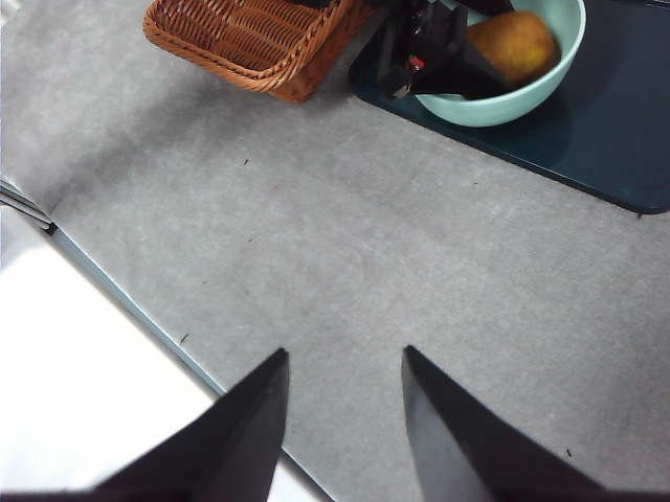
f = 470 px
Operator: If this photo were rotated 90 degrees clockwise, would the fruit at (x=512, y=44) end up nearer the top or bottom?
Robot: Bottom
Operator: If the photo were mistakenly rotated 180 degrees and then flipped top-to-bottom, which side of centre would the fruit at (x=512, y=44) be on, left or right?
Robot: Left
